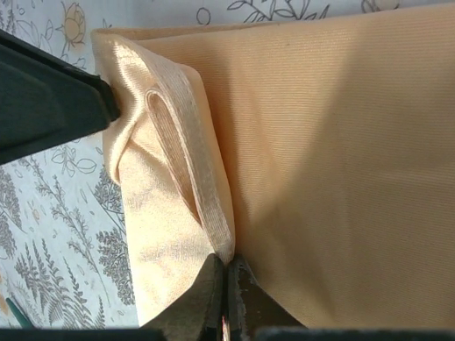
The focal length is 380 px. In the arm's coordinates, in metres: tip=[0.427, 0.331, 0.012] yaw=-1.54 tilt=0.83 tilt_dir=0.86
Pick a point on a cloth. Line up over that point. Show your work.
Cloth: pixel (401, 120)
Where the gripper would land: (226, 261)
Gap right in the picture ≈ 0.058 m
Gap up in the picture ≈ 0.058 m
Picture right, in the arm's axes = (cos(yaw), sin(yaw)) = (cos(-1.54), sin(-1.54)) = (0.031, -1.000)
Picture up, in the arm's axes = (-sin(yaw), cos(yaw)) = (1.000, 0.031)
Move = gap right × picture right + gap up × picture up = 0.058 × (0.031, -1.000) + 0.058 × (1.000, 0.031) = (0.060, -0.056) m
Goal = tip + move = (0.427, 0.331) + (0.060, -0.056) = (0.487, 0.275) m
Distance to move = √(0.060² + (-0.056)²) = 0.082 m
Lined up before moving (within 0.02 m)? 0.082 ≥ 0.02, so no
